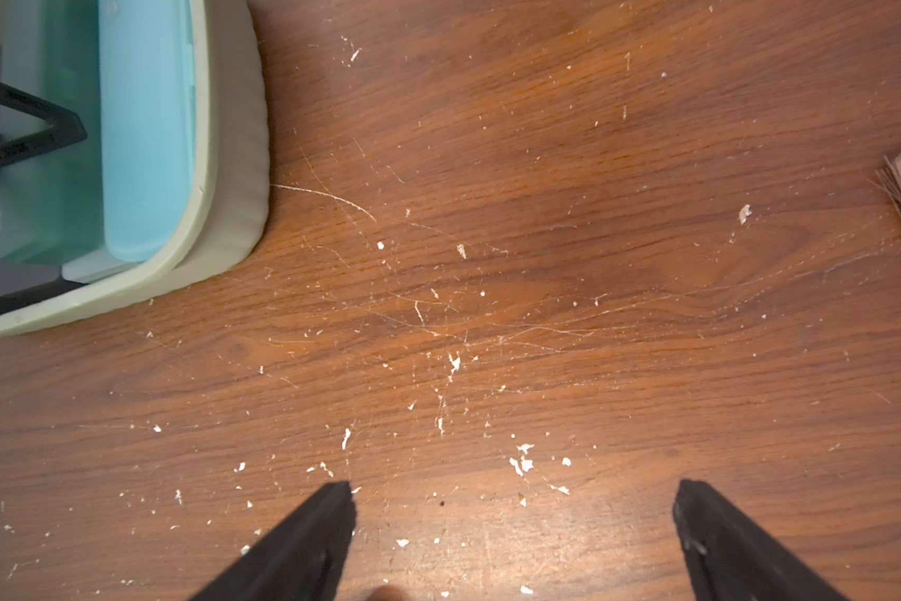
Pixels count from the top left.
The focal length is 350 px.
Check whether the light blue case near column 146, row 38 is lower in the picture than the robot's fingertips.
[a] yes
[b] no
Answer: b
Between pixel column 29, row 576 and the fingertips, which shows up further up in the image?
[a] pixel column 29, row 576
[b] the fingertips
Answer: b
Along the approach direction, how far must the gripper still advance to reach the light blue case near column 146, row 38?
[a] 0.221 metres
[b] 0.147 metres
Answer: a
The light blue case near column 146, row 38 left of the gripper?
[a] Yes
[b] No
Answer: a
